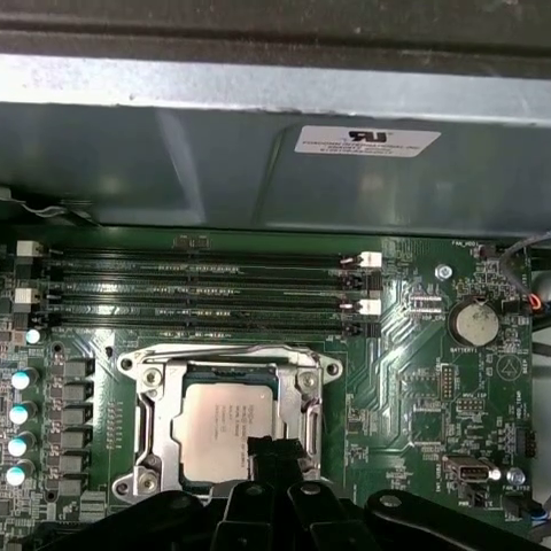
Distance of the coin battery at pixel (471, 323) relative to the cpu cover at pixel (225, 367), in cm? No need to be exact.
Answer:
~11 cm
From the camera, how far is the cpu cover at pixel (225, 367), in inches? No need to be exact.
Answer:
Somewhere near 8 in.
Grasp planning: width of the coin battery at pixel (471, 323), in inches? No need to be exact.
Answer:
About 1 in across.
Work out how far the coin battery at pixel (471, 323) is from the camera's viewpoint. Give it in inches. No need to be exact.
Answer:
About 8 in.
